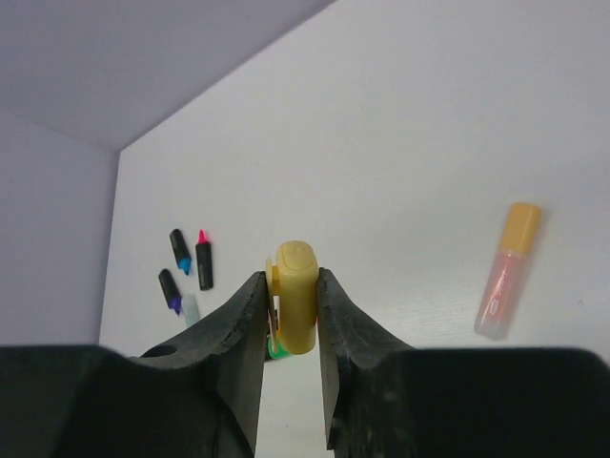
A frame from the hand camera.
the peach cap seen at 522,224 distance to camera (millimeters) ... 306
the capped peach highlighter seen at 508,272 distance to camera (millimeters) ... 306
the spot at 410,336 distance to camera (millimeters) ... 362
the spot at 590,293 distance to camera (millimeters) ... 282
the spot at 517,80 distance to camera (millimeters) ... 349
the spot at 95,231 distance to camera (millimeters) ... 829
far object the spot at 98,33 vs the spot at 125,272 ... spot at 125,272
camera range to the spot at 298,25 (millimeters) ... 581
